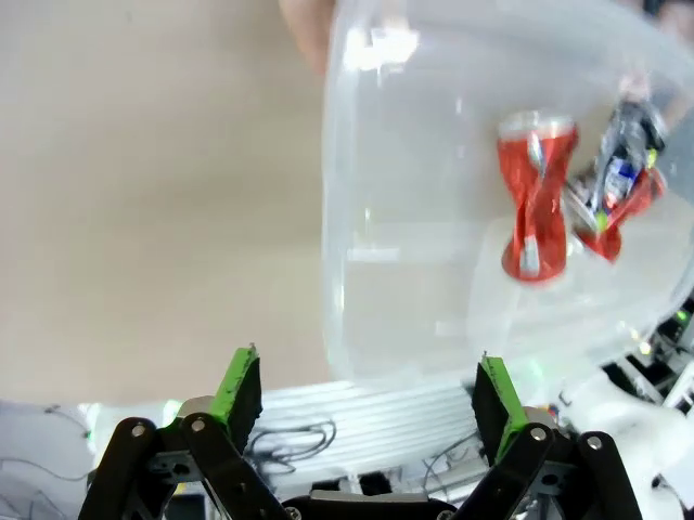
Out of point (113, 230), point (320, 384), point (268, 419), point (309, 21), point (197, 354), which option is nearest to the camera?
point (309, 21)

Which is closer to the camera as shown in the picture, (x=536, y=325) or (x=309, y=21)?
(x=309, y=21)

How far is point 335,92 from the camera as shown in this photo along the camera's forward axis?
312mm

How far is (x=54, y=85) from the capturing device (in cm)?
24.4

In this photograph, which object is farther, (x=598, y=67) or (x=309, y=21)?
(x=598, y=67)

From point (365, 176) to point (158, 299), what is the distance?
23.9 cm

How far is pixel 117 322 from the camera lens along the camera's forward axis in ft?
1.209

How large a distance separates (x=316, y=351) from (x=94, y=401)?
300 millimetres

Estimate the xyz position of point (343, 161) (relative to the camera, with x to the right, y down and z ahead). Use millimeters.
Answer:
(-3, -93, 344)

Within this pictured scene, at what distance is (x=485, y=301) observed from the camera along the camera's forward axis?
47.2 centimetres

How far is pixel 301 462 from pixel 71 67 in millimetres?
805

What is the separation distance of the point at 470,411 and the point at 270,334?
613 mm

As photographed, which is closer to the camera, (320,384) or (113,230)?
(113,230)

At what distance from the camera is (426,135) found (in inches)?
13.64

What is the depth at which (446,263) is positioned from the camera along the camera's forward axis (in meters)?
0.425

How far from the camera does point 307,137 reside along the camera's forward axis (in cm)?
32.7

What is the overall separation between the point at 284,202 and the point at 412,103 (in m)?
0.146

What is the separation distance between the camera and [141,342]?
388 millimetres

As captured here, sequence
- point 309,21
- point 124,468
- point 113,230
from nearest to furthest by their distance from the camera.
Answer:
point 124,468, point 309,21, point 113,230

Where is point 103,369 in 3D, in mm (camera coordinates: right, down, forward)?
(-288, 123, 392)

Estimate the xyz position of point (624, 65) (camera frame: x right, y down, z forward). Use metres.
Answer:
(0.331, -0.239, 0.341)

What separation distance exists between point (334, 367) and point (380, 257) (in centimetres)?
15.7

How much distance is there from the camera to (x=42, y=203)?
0.947 feet
